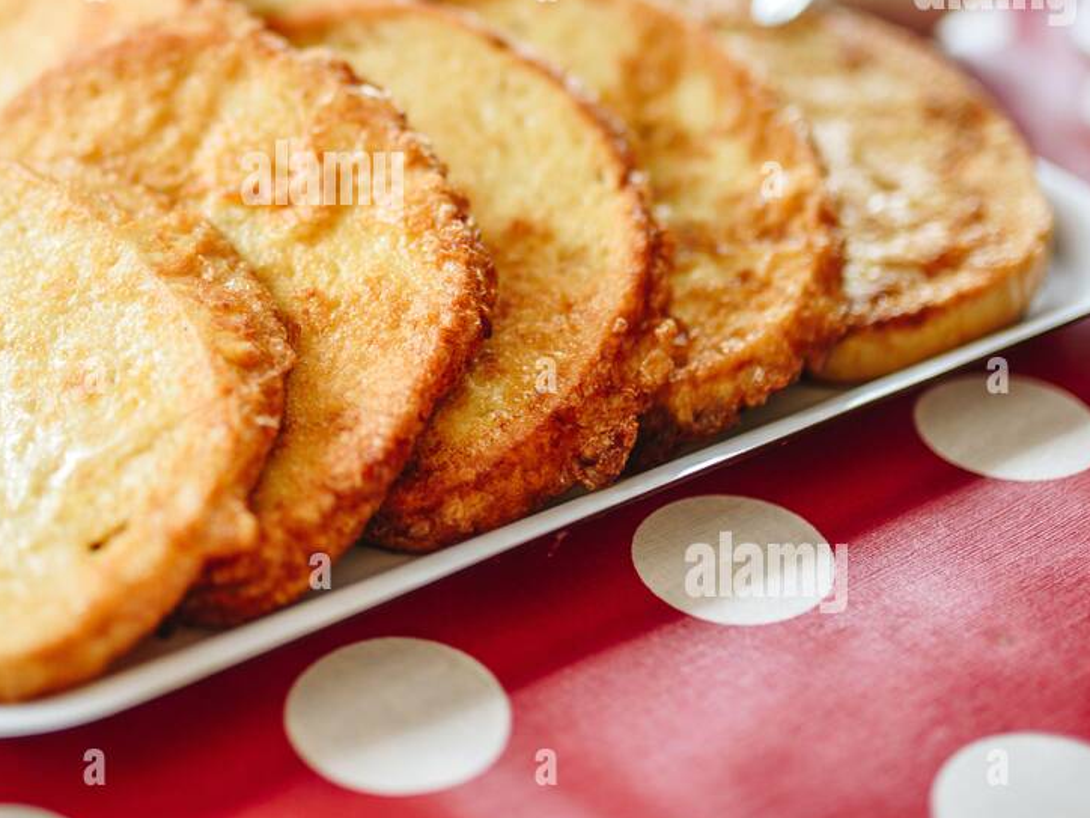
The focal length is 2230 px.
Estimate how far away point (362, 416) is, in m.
0.485
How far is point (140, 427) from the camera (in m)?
0.477
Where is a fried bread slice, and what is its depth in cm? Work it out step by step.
Location: (304, 243)
Opposite edges: (187, 20), (381, 496)
Span in pixels = sqrt((381 - 187)^2 + (496 - 20)^2) = 514 px
Actual span: about 12.2 cm
Distance from the camera = focal length * actual span / span in pixels = 2230 * 12.2 / 514 = 52.9 cm
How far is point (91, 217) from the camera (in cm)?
52.0
